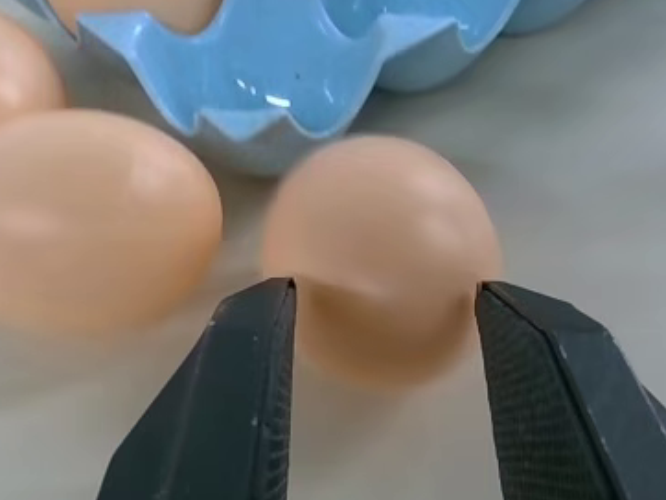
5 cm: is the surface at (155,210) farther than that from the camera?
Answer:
Yes
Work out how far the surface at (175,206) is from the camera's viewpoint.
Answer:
Around 12 cm
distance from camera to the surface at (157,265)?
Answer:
Around 12 cm
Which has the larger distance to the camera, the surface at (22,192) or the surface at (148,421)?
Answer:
The surface at (22,192)
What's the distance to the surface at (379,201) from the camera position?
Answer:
Around 10 cm
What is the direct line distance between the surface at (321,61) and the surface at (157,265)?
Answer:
Around 7 cm
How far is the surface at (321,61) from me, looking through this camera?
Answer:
Around 17 cm
